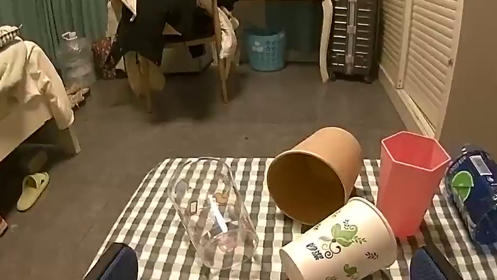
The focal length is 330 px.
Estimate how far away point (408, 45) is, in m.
1.666
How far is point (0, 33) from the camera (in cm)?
85.8
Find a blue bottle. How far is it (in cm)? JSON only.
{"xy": [481, 191], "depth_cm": 28.8}
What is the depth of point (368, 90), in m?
2.075
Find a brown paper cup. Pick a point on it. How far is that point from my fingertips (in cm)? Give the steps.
Where the fingertips would meet: at (273, 238), depth ~ 13.1 cm
Brown paper cup: at (311, 179), depth ~ 38.2 cm
Ahead = object depth - fingertip depth = 38.2 - 13.1 = 25.1 cm
Right of the fingertips ~ 4.4 cm
Down from the fingertips ~ -0.4 cm
Straight-line distance = sqrt(ahead**2 + right**2 + down**2) = sqrt(25.1**2 + 4.4**2 + (-0.4)**2) = 25.5 cm
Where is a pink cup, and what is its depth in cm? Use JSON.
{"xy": [400, 196], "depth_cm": 28.8}
